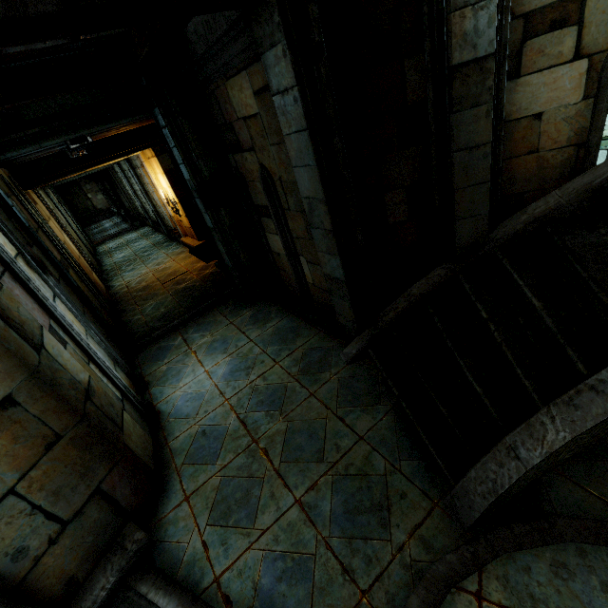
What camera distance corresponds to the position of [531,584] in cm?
218

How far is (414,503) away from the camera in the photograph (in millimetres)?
2787

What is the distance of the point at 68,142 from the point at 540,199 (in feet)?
22.6

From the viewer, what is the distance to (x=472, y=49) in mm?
2625

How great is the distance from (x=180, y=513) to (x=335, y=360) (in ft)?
8.68

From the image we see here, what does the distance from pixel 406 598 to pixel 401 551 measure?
0.29 m

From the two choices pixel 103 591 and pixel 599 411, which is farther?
pixel 103 591

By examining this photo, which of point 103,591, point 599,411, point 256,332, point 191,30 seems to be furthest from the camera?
point 256,332

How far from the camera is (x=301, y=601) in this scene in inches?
96.9

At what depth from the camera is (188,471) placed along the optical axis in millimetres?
3736

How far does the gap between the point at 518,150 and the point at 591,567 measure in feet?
12.3

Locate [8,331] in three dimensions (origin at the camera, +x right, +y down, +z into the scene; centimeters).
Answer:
(-242, 22, 249)

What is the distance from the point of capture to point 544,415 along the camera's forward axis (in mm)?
2135

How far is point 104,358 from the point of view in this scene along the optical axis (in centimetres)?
416

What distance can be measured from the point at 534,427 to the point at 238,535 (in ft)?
9.20

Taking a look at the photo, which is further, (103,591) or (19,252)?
(19,252)

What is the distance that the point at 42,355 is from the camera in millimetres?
2746

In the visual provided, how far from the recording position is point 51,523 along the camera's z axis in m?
2.61

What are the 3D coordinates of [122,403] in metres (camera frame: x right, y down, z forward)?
(-2.29, 1.25, 3.82)

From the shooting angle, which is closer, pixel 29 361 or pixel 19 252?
pixel 29 361

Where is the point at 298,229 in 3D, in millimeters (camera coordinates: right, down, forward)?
(-79, -1135, 4625)

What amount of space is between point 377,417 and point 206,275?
700 centimetres

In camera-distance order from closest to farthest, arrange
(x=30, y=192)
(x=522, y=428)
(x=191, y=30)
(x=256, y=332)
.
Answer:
(x=522, y=428), (x=191, y=30), (x=256, y=332), (x=30, y=192)
